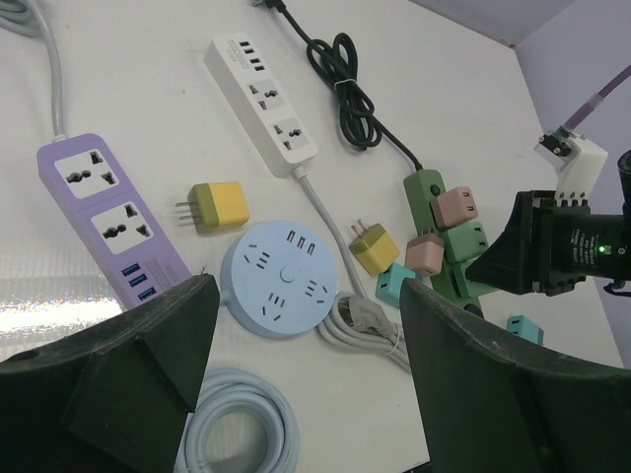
Question: Given the gripper's current pointing direction, how far ahead of the fingertips is the green power strip? (in inches)
Answer: 11.4 inches

Question: left or right of the gripper, the green power strip?
Answer: right

Question: Measured only along the gripper's pointing direction, how far away from the fingertips is the plug at x=373, y=246? (in inches)
Answer: 7.1 inches

Question: How far left or right of the fingertips is the plug at x=373, y=246? (in inches)
Answer: right 2.4 inches

